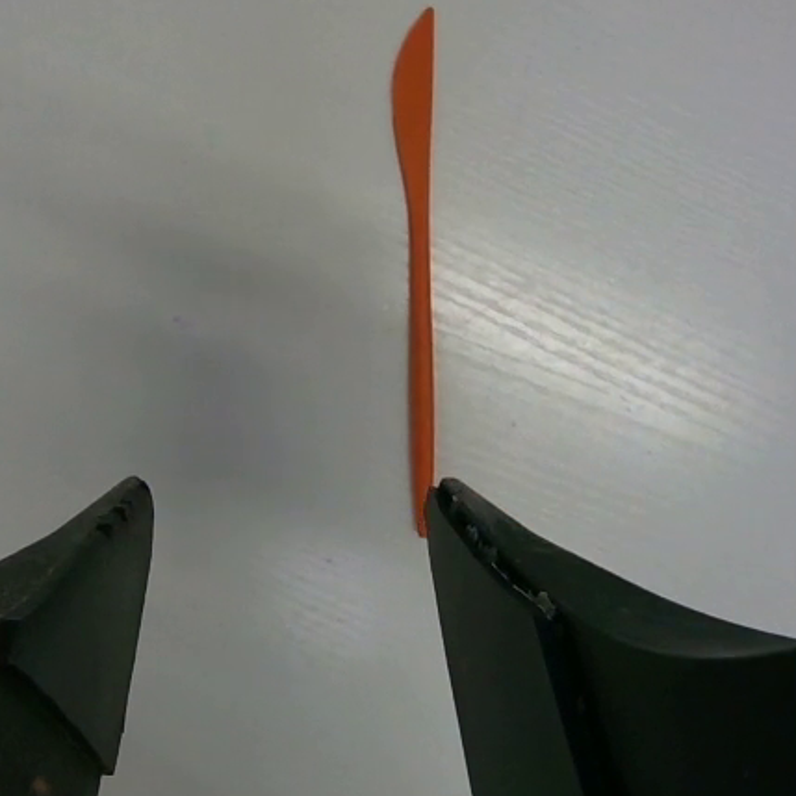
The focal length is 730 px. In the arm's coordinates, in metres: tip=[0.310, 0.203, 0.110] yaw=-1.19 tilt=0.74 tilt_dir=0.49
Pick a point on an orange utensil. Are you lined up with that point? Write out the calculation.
Orange utensil: at (414, 60)
Going straight down, the gripper lands at: (318, 409)
Gap right in the image ≈ 0.035 m
Gap up in the image ≈ 0.125 m
Image right, in the arm's axes = (cos(yaw), sin(yaw)) = (cos(-1.19), sin(-1.19)) = (0.372, -0.928)
Image up, in the arm's axes = (-sin(yaw), cos(yaw)) = (0.928, 0.372)
Move = gap right · image right + gap up · image up = 0.035 · (0.372, -0.928) + 0.125 · (0.928, 0.372) = (0.129, 0.014) m
Goal = tip + move = (0.310, 0.203) + (0.129, 0.014) = (0.439, 0.217) m
Distance to move = √(0.129² + 0.014²) = 0.130 m
Lined up (within 0.02 m)? 0.130 ≥ 0.02, so no
